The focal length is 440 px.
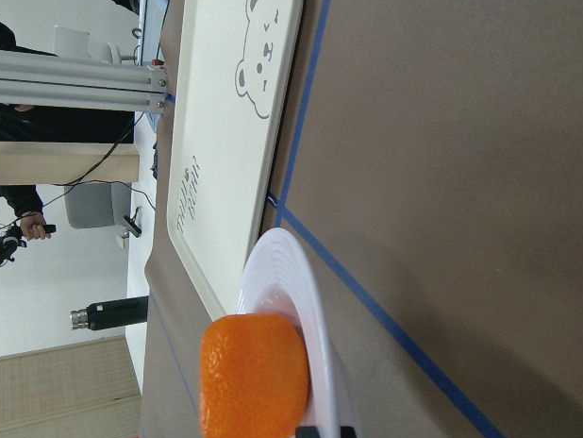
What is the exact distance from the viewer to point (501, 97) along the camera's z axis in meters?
0.201

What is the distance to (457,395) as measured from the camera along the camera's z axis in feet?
0.759

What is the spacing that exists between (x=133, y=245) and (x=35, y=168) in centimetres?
40.7

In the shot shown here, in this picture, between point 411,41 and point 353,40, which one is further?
point 353,40

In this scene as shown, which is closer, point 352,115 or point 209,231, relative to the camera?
point 352,115

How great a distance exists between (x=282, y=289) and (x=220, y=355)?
0.179ft

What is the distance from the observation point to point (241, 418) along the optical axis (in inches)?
6.64

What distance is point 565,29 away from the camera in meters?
0.175

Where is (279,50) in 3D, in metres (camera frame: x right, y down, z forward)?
(-0.010, -0.141, 0.364)

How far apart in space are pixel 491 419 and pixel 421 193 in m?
0.119

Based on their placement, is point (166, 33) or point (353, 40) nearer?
point (353, 40)

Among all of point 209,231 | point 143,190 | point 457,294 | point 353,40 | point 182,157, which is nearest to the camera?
point 457,294

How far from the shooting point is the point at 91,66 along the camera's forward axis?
1.955ft

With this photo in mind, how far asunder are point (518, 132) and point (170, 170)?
1.678 ft

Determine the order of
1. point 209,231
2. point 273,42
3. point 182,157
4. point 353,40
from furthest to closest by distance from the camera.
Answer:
point 182,157 → point 209,231 → point 273,42 → point 353,40

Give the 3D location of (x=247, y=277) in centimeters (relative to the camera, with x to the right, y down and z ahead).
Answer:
(-2.9, 3.8, 28.7)

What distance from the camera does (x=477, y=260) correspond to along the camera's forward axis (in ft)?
0.710

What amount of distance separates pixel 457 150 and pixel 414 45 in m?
0.067

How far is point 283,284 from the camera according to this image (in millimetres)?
218

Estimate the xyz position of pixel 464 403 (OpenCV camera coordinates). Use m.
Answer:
(0.090, 0.096, 0.228)

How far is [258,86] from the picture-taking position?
40.0 cm

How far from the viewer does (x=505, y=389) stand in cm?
20.8

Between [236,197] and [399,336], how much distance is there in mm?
248
